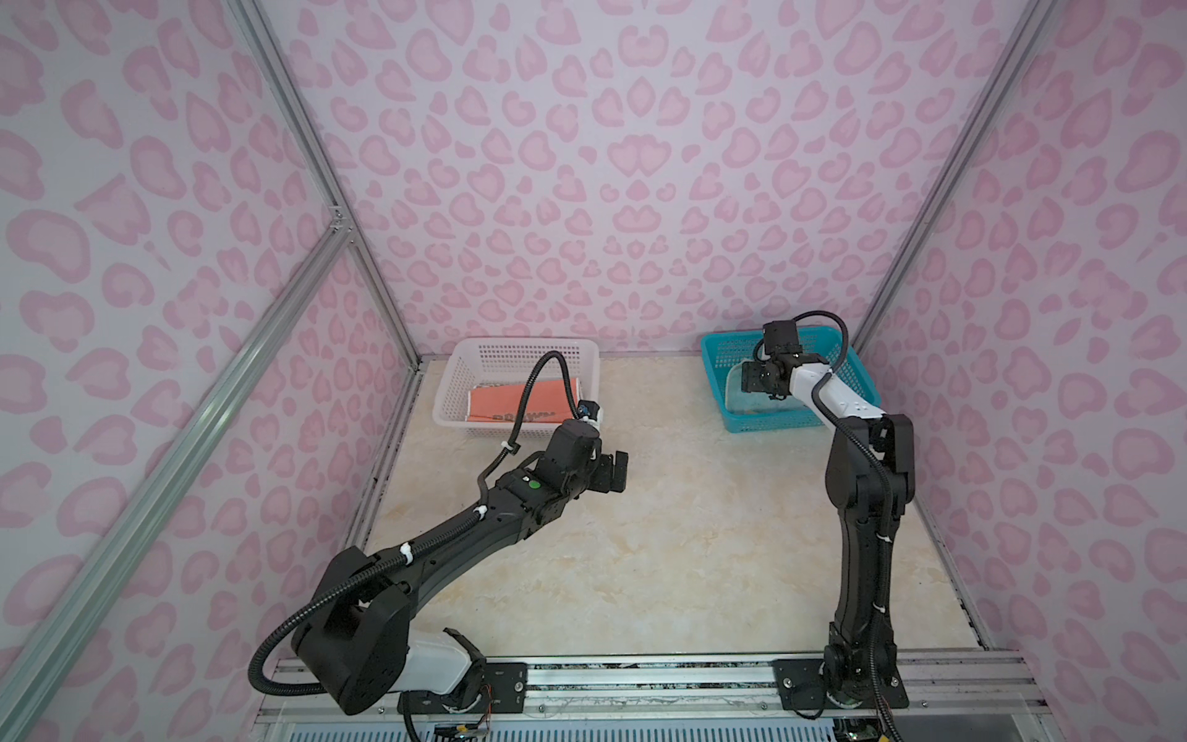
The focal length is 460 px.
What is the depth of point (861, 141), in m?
0.866
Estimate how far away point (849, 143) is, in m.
0.869
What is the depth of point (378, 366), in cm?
112.0
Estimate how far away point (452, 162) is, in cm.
88.9
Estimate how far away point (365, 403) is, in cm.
106.3
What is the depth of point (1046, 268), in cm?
73.2
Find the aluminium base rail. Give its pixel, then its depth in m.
(945, 695), 0.743 m
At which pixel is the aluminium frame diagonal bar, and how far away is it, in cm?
(336, 234), 90.4 cm
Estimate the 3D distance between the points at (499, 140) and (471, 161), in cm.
7.0
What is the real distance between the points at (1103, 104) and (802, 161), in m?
0.405
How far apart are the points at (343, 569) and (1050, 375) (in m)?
1.010
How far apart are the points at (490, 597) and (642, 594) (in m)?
0.277
